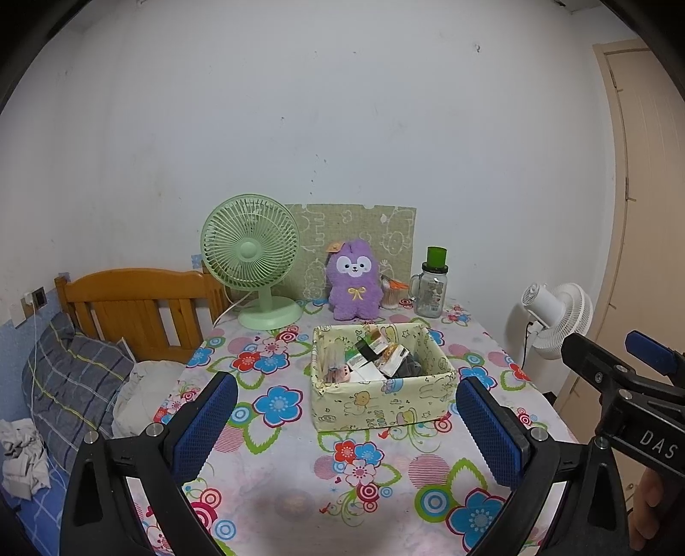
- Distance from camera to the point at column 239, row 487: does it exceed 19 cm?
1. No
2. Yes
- 2.
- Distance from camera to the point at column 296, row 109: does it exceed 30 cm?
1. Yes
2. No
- 1.
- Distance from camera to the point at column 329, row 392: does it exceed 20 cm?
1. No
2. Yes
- 2.
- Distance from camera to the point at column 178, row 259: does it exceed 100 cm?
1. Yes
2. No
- 2.
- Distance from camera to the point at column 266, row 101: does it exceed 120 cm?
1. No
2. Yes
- 1.
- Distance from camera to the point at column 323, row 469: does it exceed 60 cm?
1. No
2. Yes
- 1.
